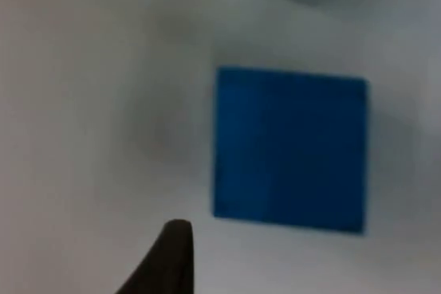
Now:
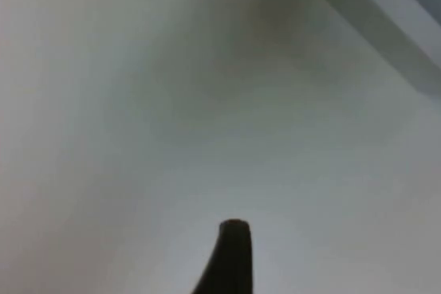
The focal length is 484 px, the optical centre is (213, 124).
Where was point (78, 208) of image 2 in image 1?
out of view
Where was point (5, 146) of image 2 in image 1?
out of view
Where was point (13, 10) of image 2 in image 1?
out of view
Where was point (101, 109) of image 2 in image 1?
out of view
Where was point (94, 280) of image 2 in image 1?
out of view
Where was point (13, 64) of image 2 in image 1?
out of view
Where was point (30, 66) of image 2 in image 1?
out of view
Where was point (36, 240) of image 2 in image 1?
out of view
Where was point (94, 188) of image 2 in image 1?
out of view
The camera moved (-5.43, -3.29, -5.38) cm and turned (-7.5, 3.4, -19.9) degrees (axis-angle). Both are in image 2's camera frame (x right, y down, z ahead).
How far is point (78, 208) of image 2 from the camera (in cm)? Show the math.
Same point in image 1: out of view, so can't triangulate
Depth ≈ 26.9 cm
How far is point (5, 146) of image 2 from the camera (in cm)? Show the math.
Same point in image 1: out of view, so can't triangulate
Depth ≈ 26.6 cm
